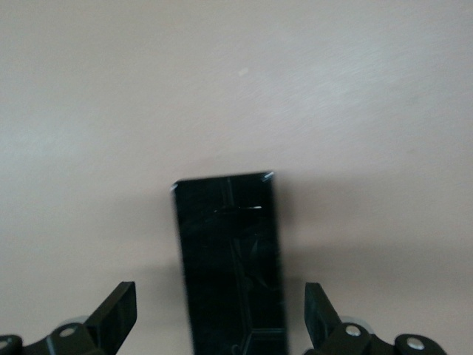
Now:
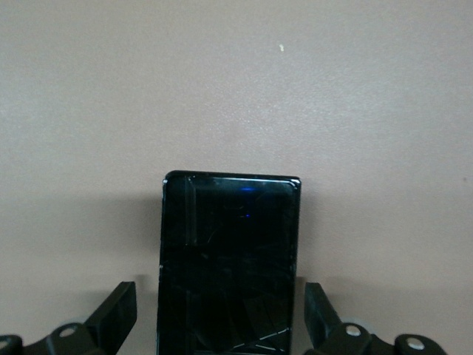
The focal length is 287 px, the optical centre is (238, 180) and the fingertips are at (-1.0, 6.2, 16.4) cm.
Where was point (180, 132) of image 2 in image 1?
[179, 145]
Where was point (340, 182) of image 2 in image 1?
[308, 168]
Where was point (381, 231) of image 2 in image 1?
[352, 205]
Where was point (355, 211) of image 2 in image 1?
[325, 190]
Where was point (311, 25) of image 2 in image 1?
[264, 49]
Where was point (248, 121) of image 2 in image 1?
[228, 132]
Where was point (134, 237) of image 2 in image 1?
[158, 226]
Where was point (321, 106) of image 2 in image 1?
[282, 112]
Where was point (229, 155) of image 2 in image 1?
[219, 160]
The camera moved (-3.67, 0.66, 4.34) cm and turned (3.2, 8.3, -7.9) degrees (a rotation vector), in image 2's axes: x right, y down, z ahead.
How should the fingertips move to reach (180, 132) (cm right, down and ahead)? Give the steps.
In image 1: (179, 145)
Lens distortion: small
With the camera's turn undone = (179, 145) rotated by (-3.2, -8.3, 7.9) degrees = (139, 149)
Parallax in x = 139 - 180 = -41 px
Pixels from centre = 139 - 238 = -99 px
Depth = (focal length * move right - pixels from centre * move ahead) / parallax = (287 * (-3.67) - (-99) * 4.34) / (-41) = (-1053.29 - (-429.66)) / (-41) = -623.63 / (-41) = 15.2 cm
Right of the camera = (x - centre x) * depth / focal length = (180 - 238) * 15.2 / 287 = -3.1 cm
Down from the camera = (y - centre y) * depth / focal length = (132 - 180) * 15.2 / 287 = -2.5 cm
From the fingertips = (right, down, depth) - fingertips = (-3.1, -2.5, 15.2) - (-1.0, 6.2, 16.4) = (-2.1, -8.7, -1.2) cm
Between the fingers? no
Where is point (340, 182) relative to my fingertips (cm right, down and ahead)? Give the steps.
In image 1: (308, 168)
Lens distortion: small
With the camera's turn undone = (308, 168) rotated by (-3.2, -8.3, 7.9) degrees = (265, 191)
Parallax in x = 265 - 340 = -75 px
Pixels from centre = 265 - 238 = 27 px
Depth = (focal length * move right - pixels from centre * move ahead) / parallax = (287 * (-3.67) - 27 * 4.34) / (-75) = (-1053.29 - 117.18) / (-75) = -1170.47 / (-75) = 15.6 cm
Right of the camera = (x - centre x) * depth / focal length = (340 - 238) * 15.6 / 287 = 5.5 cm
Down from the camera = (y - centre y) * depth / focal length = (182 - 180) * 15.6 / 287 = 0.1 cm
From the fingertips = (right, down, depth) - fingertips = (5.5, 0.1, 15.6) - (-1.0, 6.2, 16.4) = (6.5, -6.1, -0.8) cm
Between the fingers? no
